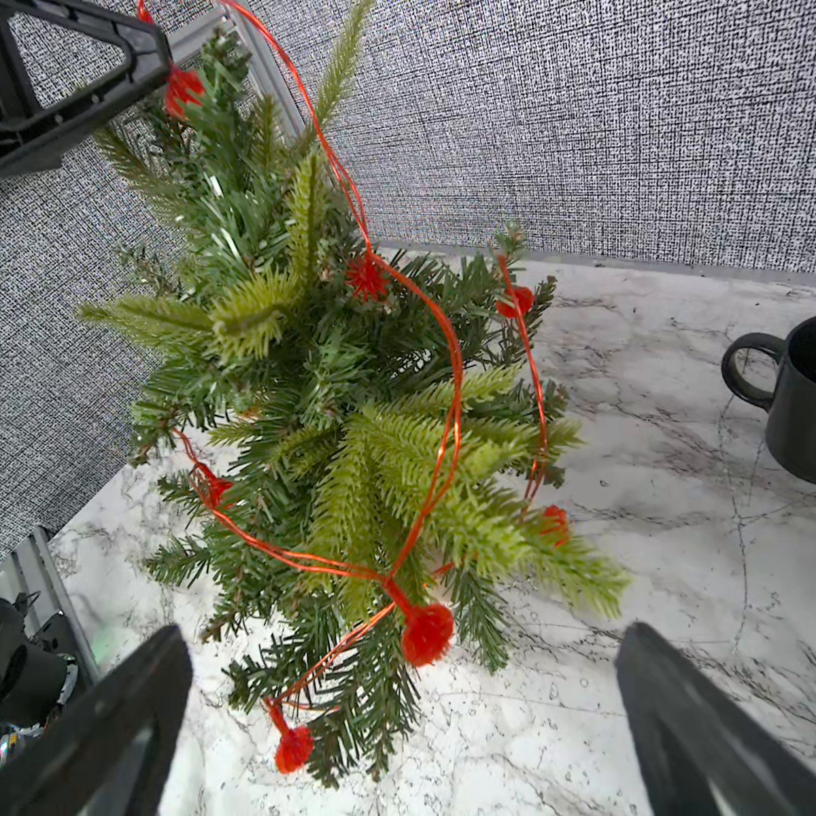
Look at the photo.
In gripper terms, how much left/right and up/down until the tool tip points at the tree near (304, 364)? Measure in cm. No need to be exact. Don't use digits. Four centimetres to the left and one centimetre up.
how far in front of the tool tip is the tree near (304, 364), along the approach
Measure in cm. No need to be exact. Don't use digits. Twelve centimetres.
